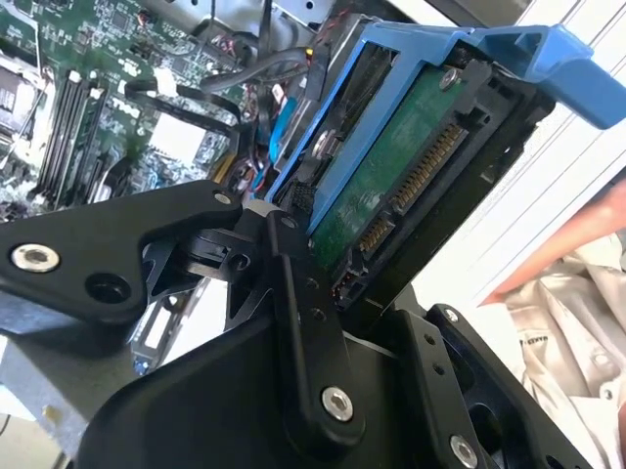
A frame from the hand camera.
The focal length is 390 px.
How far from the camera would you say the person at (577,332) is? Round it. Reply in plain English. -> The z-distance from the camera to the person at (577,332) is 66 centimetres.
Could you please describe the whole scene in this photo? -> A black mechanical gripper holds a hard drive in a blue plastic bracket, with its green circuit board and connectors showing. Behind it is an open computer with a green motherboard and several cables. At the right, part of a person in light-coloured clothing can be seen beside a white ridged surface.
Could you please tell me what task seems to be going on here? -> Removing or installing a computer hard drive
Could you estimate how far the point at (222,420) is from the camera? Round it. Reply in plain English. -> From the viewpoint of this photo, the point at (222,420) is 6 centimetres away.
Tell me the distance between the point at (548,129) and the person at (577,332). Round it. Reply in plain English. -> The actual distance between the point at (548,129) and the person at (577,332) is close to 43 centimetres.
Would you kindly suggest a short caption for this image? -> Gripper holding a hard drive near an open computer
